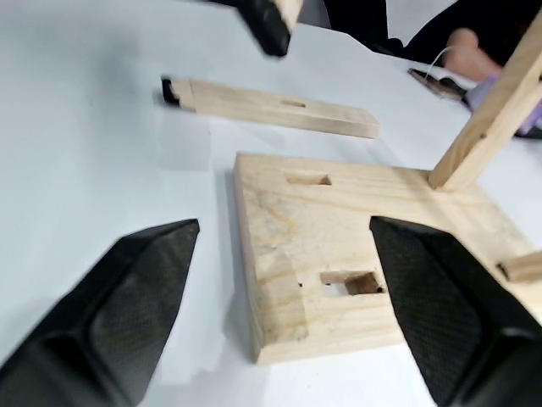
Depth to the spot at pixel 265,161, please. Roughly is fine.
Answer: approx. 19 centimetres
Now find how far the spot at pixel 4,240 is from the spot at pixel 194,240. Roughly is fine.
Answer: approx. 11 centimetres
Work out whether the spot at pixel 194,240 or the spot at pixel 309,302 is the more distant one.
Answer: the spot at pixel 309,302
Is the spot at pixel 509,245 at a shallower depth than the spot at pixel 4,240? Answer yes or no.
Answer: no
